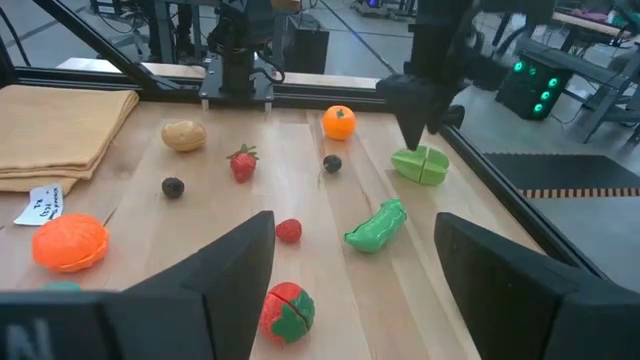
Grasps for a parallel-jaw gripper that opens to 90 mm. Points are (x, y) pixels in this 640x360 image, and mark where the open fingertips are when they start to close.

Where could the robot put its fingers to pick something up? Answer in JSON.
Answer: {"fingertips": [[142, 190], [203, 193]]}

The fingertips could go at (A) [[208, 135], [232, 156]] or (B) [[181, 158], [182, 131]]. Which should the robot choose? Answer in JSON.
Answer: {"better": "B", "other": "slips"}

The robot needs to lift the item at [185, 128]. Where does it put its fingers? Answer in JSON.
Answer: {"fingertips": [[158, 143], [211, 142]]}

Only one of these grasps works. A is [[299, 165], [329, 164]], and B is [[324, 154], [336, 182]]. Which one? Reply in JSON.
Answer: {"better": "B", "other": "finger_hits_object"}

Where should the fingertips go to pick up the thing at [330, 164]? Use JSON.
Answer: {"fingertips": [[316, 168], [346, 167]]}

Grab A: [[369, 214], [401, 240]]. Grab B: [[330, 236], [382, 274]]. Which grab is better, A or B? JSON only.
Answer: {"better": "A", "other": "slips"}

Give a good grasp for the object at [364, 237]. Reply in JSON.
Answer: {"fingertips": [[361, 221], [398, 247]]}

